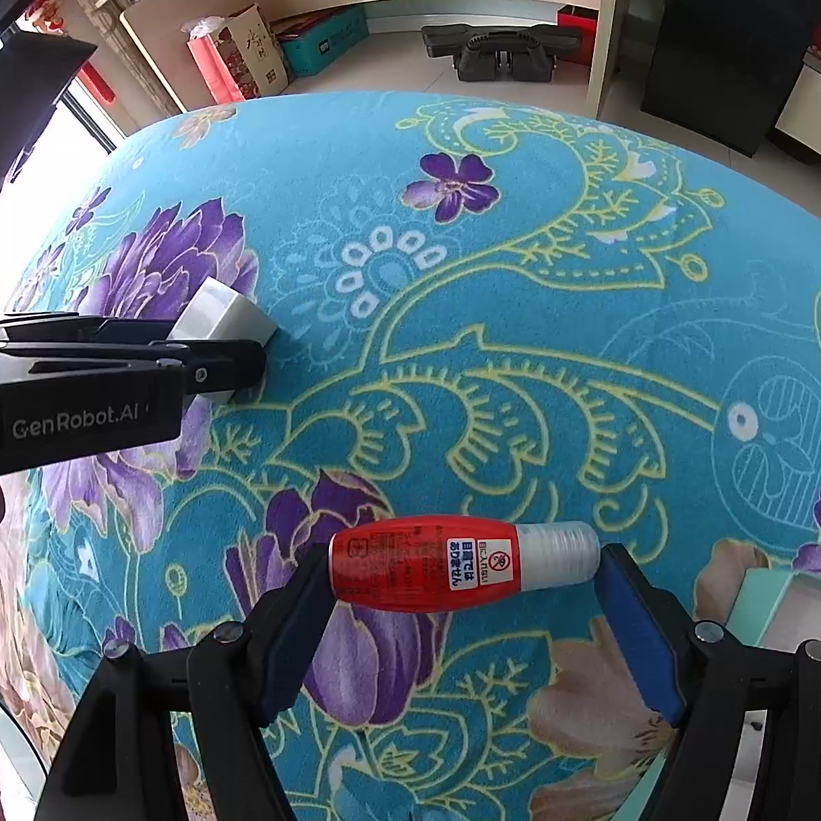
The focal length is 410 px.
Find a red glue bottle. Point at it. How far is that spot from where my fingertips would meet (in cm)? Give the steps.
Where the fingertips would meet: at (467, 555), depth ≈ 12.9 cm
Red glue bottle: at (411, 563), depth ≈ 10.4 cm
Forward = object depth − fingertip depth = 10.4 − 12.9 = -2.5 cm
Right of the fingertips ≈ -1.5 cm
Down from the fingertips ≈ -0.5 cm
Straight-line distance = √(forward² + right² + down²) = √((-2.5)² + (-1.5)² + (-0.5)²) = 3.0 cm
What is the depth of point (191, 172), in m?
0.20
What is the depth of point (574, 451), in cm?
13.7
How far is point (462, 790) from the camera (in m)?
0.11
